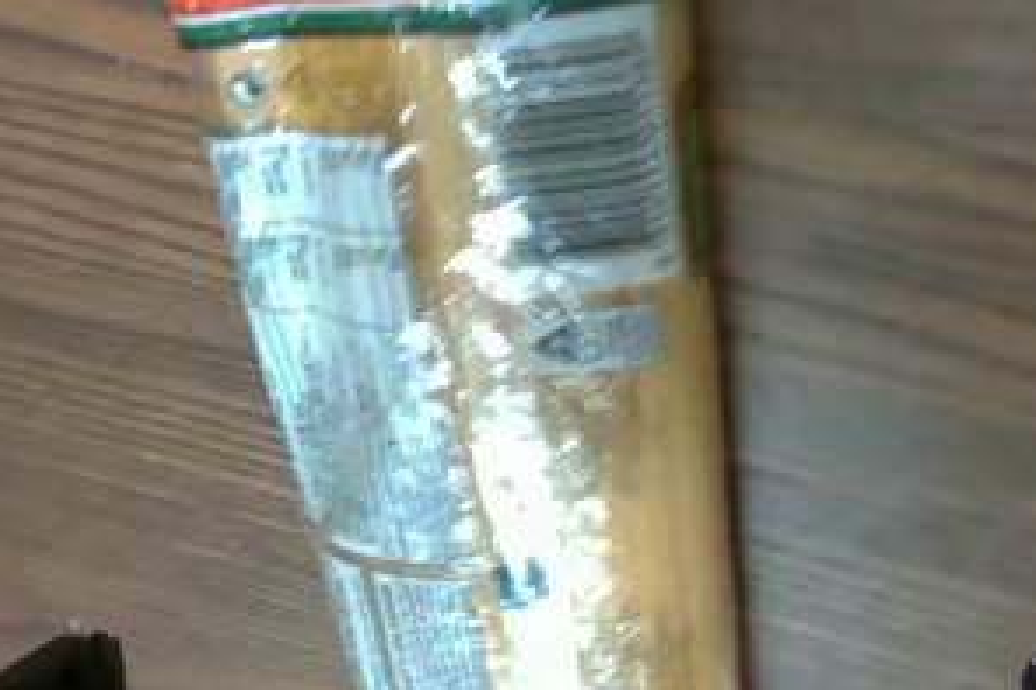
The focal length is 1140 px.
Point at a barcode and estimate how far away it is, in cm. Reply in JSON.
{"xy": [579, 110], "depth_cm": 16.8}
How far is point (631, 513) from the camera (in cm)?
19.5
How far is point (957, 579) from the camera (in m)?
0.225
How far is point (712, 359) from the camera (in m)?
0.201
